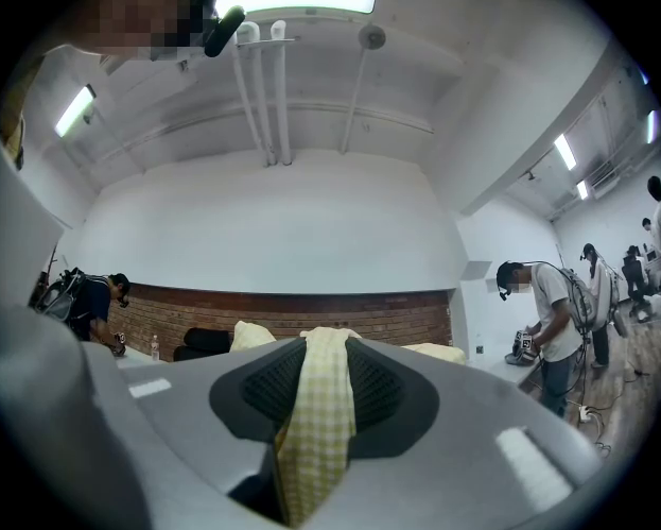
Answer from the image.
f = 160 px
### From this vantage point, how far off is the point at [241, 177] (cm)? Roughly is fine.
141 cm.

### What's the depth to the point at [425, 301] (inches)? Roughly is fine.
54 in.

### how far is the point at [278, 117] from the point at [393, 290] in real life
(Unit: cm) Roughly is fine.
176 cm.

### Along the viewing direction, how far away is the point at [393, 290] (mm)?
1239 mm.

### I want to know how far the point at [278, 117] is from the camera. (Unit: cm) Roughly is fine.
104 cm.

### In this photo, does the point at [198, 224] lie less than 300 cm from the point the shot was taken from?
Yes.

